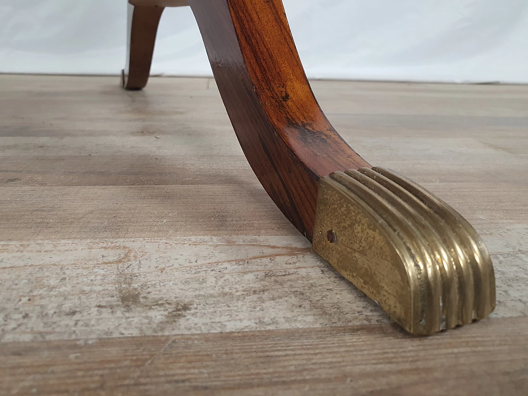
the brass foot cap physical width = 0.03 metres.
